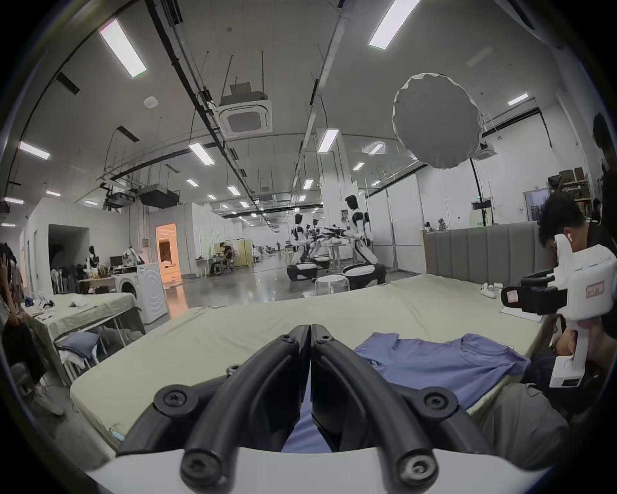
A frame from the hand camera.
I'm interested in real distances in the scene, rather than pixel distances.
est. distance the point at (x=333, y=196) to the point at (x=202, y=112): 17 ft
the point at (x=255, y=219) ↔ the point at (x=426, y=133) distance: 26 ft
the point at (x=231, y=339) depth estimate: 2 ft
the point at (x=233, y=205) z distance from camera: 27 ft
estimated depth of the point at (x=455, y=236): 3 ft
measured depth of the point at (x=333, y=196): 22 ft
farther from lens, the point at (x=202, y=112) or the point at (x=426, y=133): the point at (x=202, y=112)
